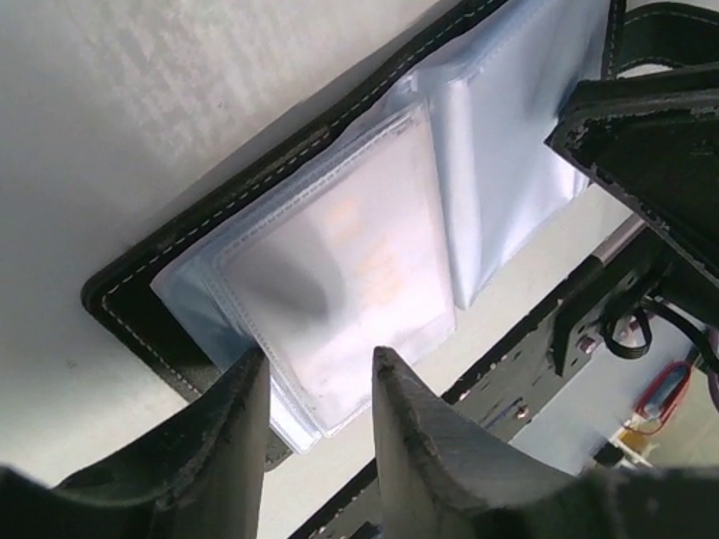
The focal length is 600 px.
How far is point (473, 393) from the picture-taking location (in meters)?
0.30

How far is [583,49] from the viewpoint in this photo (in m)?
0.17

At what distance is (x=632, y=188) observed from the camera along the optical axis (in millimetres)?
163

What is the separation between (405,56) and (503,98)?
0.03 m

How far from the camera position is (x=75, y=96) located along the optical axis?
9.0 centimetres

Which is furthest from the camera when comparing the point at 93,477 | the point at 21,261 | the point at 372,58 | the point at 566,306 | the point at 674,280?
the point at 674,280

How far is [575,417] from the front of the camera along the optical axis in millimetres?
515

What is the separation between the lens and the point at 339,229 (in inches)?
5.45

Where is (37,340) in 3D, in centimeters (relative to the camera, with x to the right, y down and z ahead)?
(-6.1, 1.3, 10.9)

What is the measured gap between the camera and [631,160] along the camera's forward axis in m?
0.16

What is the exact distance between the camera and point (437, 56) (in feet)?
0.45

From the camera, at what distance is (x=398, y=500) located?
0.295 ft

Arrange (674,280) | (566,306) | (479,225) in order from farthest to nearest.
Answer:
(674,280)
(566,306)
(479,225)

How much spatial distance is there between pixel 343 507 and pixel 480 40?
0.680 ft

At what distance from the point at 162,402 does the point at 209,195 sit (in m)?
0.06

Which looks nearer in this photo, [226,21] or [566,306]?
[226,21]

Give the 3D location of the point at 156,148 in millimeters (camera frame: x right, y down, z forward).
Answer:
(-36, -21, 105)

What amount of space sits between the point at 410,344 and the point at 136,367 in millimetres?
89

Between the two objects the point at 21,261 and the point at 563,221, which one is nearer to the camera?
the point at 21,261

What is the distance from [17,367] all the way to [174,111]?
0.186 feet

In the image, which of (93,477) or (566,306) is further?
(566,306)

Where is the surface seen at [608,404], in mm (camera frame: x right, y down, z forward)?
(241, 132, 594)
